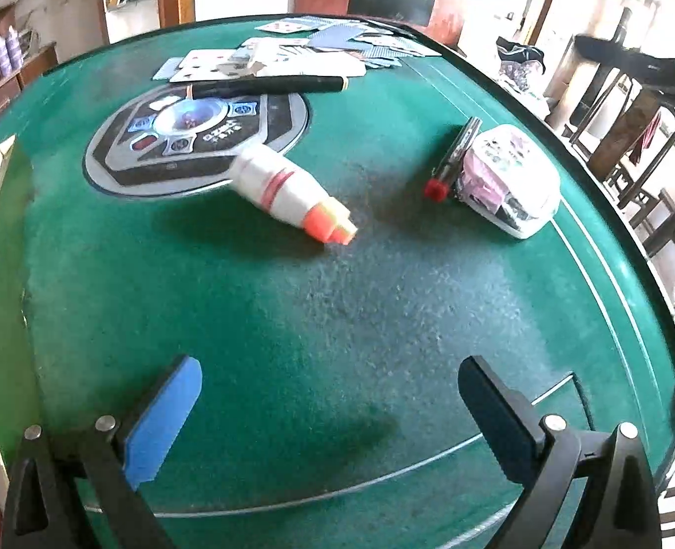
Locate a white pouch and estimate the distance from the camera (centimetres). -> <505, 179>, 16 cm
